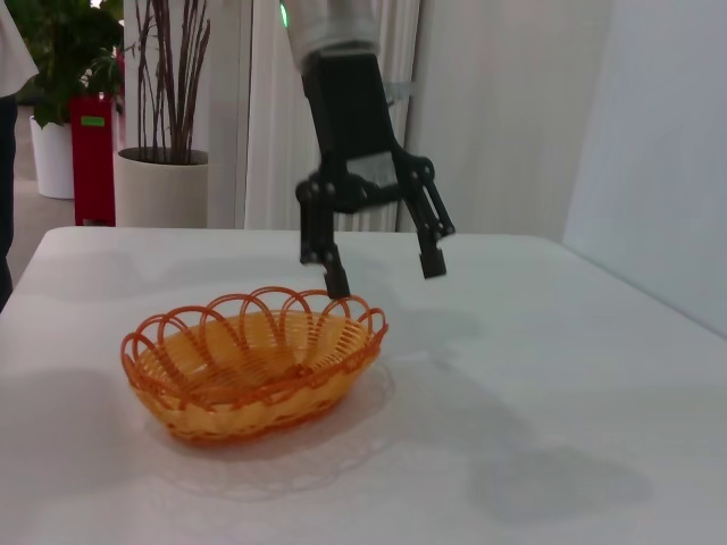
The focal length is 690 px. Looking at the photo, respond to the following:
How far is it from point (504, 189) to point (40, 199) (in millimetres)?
2513

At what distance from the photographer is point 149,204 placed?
2.16 meters

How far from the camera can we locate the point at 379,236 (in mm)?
825

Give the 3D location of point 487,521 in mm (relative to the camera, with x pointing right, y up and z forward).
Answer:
(57, -122, 340)

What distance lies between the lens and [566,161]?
3.383 feet

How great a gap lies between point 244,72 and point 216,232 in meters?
1.13

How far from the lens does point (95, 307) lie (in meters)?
0.55

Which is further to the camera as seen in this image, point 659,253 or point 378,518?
point 659,253

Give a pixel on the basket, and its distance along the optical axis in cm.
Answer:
(256, 362), 46.3 cm

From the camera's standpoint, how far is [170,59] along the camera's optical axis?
2111 millimetres

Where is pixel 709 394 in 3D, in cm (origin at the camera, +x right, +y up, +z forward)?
(24.3, -8.7, 49.9)

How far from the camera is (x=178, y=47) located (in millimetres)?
2133

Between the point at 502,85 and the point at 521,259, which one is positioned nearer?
the point at 521,259

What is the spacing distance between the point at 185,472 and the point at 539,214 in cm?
86.0

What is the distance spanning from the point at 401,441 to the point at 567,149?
739 mm

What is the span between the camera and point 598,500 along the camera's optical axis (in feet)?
1.20

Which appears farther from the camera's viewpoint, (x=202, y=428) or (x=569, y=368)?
(x=569, y=368)

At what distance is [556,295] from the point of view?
677 millimetres
